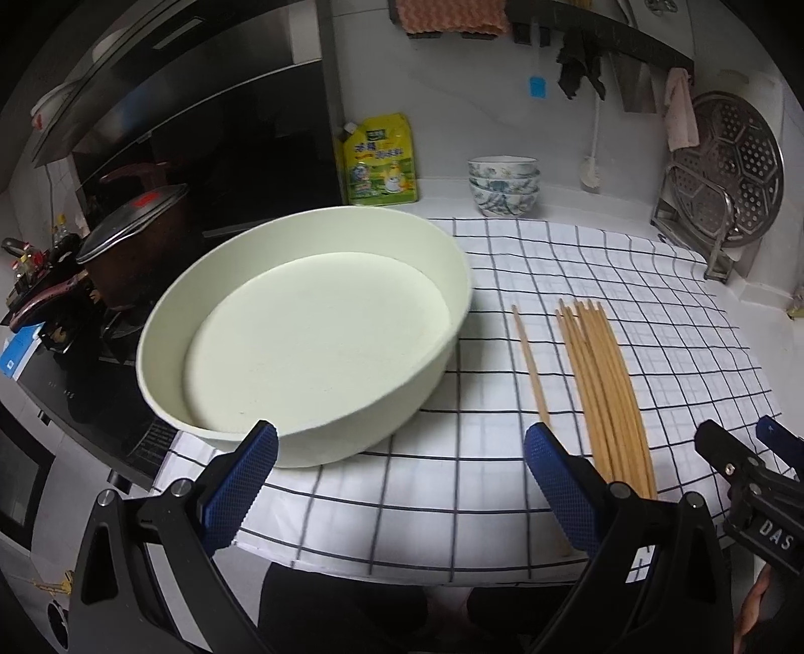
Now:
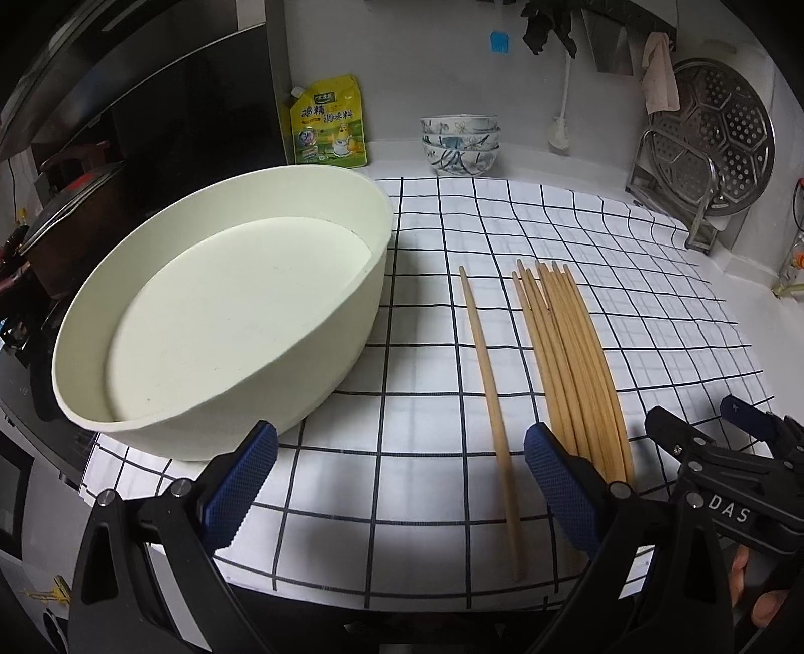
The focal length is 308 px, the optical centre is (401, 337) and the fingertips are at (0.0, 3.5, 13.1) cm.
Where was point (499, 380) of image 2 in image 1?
[548, 401]
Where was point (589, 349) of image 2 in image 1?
[618, 376]
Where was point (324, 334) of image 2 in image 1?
[428, 369]
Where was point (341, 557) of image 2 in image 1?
[430, 542]
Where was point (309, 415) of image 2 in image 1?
[398, 429]
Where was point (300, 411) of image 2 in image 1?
[394, 427]
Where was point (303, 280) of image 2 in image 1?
[383, 314]
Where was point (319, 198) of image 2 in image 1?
[389, 239]
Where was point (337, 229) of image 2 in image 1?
[405, 267]
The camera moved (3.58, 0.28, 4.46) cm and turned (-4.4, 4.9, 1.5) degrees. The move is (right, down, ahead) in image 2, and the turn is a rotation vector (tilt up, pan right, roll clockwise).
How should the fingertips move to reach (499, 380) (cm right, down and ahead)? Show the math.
Match in image 1: (548, 401)
Lens distortion: too large to triangulate
Estimated depth ~ 19.2 cm
Right of the camera ~ 6.4 cm
Down from the camera ~ 2.8 cm
From the fingertips = (right, down, depth) - fingertips = (6.4, 2.8, 19.2) - (0.0, 3.5, 13.1) = (6.4, -0.7, 6.1) cm
If I closed now, would that point be between the fingertips? no
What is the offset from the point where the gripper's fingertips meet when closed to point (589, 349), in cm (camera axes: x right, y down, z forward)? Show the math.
Match in image 1: (618, 376)
Lens distortion: too large to triangulate
Estimated depth ~ 20.3 cm
Right of the camera ~ 14.3 cm
Down from the camera ~ 0.9 cm
From the fingertips = (right, down, depth) - fingertips = (14.3, 0.9, 20.3) - (0.0, 3.5, 13.1) = (14.3, -2.6, 7.2) cm
If I closed now, would that point be between the fingertips? no
